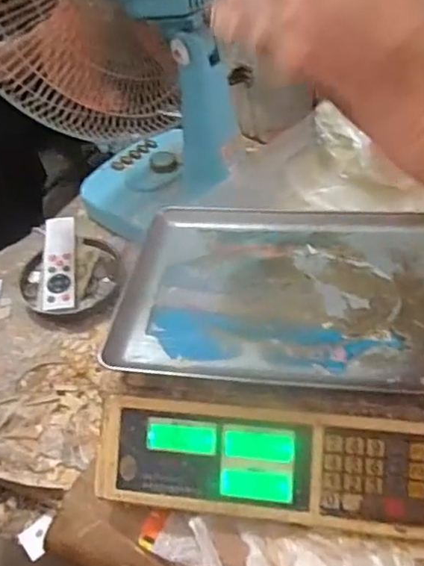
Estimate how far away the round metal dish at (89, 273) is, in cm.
76.3
